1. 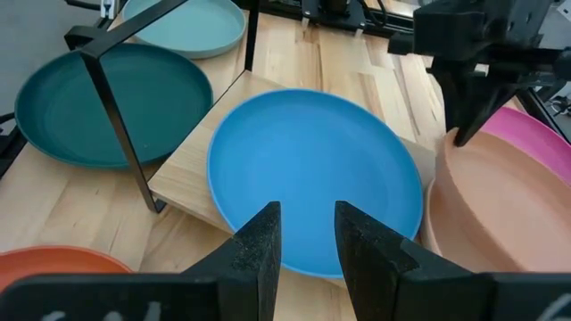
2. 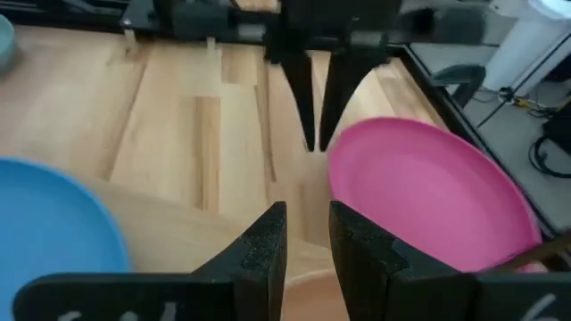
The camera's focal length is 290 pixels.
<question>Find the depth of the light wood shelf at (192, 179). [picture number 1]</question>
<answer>The light wood shelf at (192, 179) sits about 27cm away.</answer>
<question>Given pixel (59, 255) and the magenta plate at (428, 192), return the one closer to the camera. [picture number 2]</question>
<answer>The closer one is pixel (59, 255).</answer>
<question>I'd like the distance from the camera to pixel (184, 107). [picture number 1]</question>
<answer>About 35cm.</answer>
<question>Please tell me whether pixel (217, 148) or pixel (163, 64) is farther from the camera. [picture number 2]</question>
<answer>Pixel (163, 64) is further away.</answer>
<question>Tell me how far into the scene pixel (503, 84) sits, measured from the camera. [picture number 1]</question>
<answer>Looks like 24cm.</answer>
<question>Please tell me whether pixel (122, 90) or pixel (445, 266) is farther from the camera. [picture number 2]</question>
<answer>Probably pixel (122, 90).</answer>
